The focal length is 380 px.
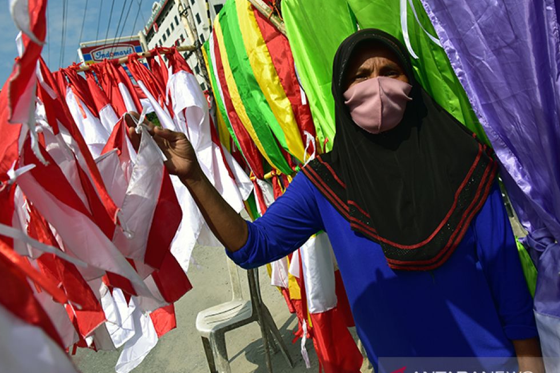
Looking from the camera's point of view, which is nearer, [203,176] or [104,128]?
[203,176]

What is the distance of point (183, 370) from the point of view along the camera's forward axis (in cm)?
340

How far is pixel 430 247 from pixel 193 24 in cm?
308

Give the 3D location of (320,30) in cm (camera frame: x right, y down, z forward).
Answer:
(18, -70, 169)

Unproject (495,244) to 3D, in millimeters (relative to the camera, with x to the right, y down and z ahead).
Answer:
(617, 166, 1114)

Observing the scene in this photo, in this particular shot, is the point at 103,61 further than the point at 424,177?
Yes

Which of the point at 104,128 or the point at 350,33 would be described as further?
the point at 104,128

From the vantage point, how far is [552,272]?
1.13 m

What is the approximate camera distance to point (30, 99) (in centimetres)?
74

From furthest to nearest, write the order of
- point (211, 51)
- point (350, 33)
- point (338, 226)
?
point (211, 51), point (350, 33), point (338, 226)

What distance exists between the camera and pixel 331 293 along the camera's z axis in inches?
87.0

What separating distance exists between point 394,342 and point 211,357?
2365mm

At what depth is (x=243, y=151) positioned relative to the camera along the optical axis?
113 inches

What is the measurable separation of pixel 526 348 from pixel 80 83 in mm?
3345

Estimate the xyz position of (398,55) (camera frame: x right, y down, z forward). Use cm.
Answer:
(38, -42, 122)

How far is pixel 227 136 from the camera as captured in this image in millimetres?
3146

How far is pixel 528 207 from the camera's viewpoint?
1.21 m

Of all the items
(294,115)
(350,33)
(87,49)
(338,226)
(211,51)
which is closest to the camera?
(338,226)

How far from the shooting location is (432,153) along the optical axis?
1.15m

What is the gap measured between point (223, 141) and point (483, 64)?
233 cm

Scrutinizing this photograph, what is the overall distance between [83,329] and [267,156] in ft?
5.18

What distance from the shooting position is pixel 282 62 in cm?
214

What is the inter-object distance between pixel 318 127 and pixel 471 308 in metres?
1.17
